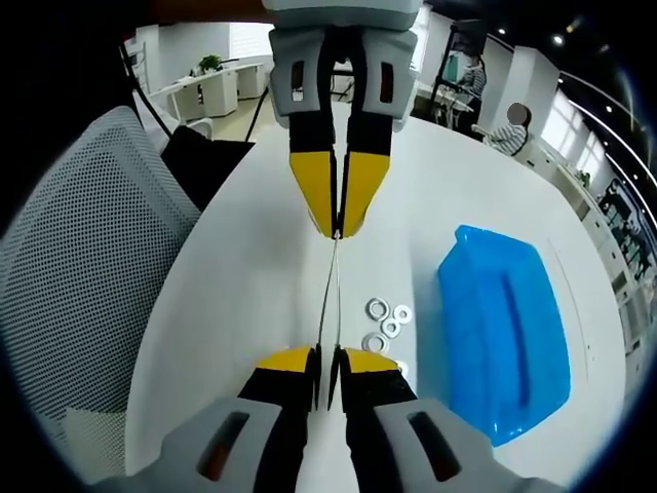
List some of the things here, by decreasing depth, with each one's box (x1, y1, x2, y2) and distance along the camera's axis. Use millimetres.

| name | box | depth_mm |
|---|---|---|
| white desk | [237, 64, 267, 100] | 2700 |
| white desk | [150, 64, 264, 123] | 2104 |
| white desk | [417, 83, 473, 128] | 1387 |
| metal washer | [393, 305, 413, 325] | 161 |
| metal washer | [380, 317, 401, 339] | 153 |

